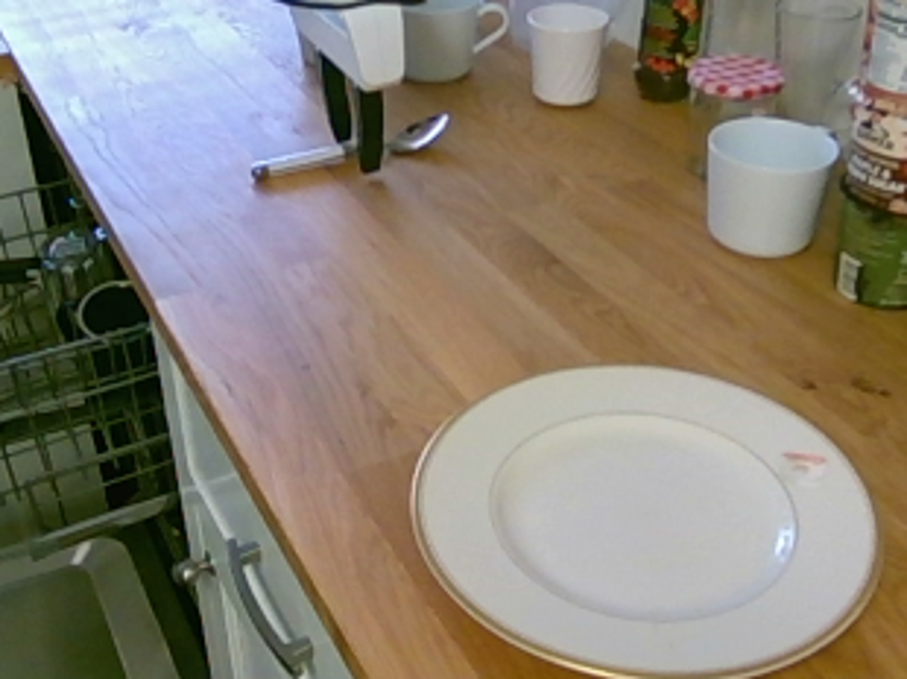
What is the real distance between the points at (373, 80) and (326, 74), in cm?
14.6
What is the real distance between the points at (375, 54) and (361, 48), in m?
0.01
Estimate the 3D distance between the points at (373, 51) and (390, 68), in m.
0.02
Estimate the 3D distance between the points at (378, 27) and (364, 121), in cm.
10.1
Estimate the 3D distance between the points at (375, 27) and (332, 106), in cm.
17.8
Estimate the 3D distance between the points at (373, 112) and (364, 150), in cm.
3.8
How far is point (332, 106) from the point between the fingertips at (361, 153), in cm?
5.4
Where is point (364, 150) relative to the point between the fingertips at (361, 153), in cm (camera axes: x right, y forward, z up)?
0.8, -5.8, -0.6
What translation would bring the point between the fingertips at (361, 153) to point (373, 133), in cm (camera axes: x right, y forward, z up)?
1.6, -6.6, 0.8
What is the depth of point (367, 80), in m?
0.90
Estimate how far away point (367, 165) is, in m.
0.99
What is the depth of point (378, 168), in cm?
99.8
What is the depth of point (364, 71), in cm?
89.1
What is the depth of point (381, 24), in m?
0.88
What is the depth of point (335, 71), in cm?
103.1
